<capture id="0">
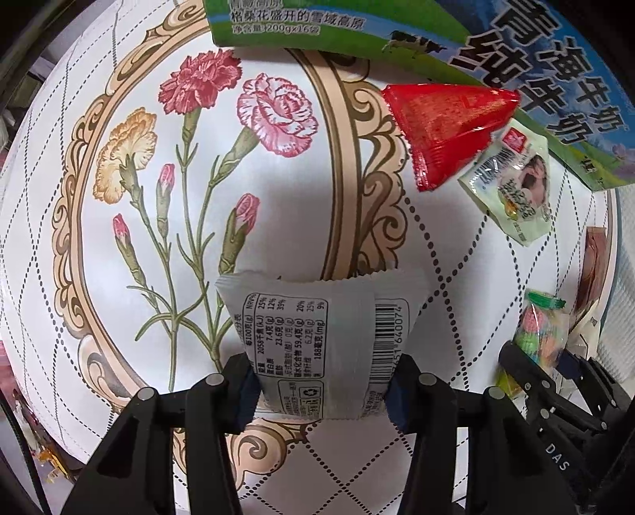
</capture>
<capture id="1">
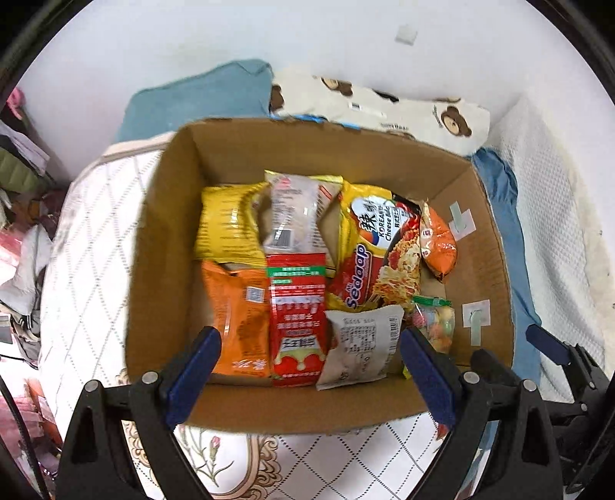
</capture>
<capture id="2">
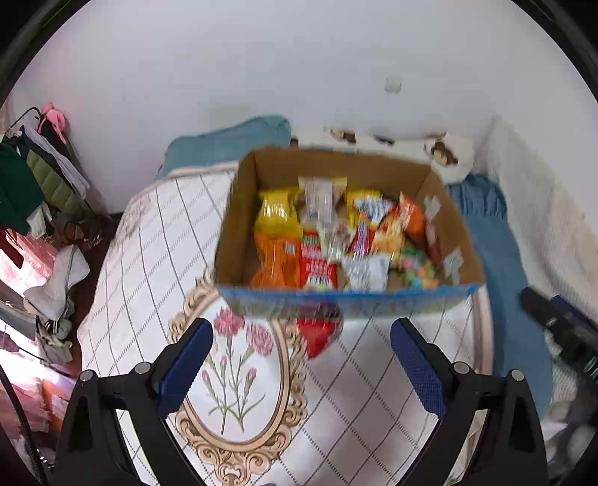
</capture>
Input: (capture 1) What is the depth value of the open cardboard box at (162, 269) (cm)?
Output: 17
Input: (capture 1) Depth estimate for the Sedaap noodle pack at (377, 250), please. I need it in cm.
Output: 23
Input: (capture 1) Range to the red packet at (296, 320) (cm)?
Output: 22
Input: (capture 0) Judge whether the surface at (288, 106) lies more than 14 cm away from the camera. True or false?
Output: false
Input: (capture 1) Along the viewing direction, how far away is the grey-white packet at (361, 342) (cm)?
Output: 19
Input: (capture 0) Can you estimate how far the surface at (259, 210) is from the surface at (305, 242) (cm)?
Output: 2
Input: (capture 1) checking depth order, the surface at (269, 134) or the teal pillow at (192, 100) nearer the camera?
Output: surface at (269, 134)
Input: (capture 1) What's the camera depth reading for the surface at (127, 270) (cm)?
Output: 22
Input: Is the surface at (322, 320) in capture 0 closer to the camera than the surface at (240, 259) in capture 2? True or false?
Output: true
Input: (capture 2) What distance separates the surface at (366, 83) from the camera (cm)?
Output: 84
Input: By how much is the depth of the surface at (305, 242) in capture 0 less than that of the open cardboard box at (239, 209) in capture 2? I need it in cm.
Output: 22
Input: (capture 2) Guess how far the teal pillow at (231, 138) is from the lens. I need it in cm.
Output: 102
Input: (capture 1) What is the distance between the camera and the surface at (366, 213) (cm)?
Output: 25
